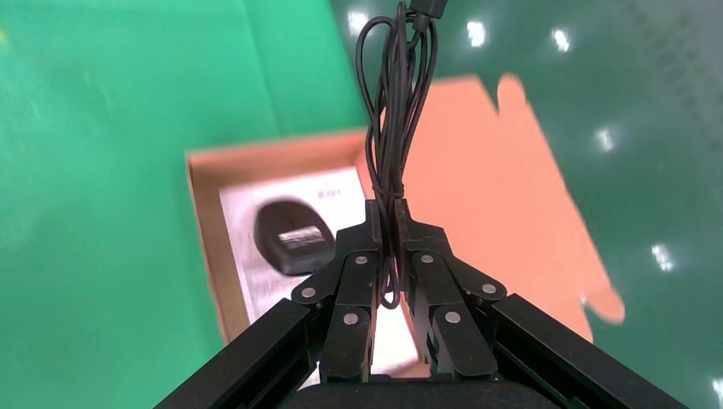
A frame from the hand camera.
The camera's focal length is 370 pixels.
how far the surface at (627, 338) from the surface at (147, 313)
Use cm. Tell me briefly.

Looks like 49.3cm.

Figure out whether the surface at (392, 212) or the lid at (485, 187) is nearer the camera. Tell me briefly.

Closer: the surface at (392, 212)

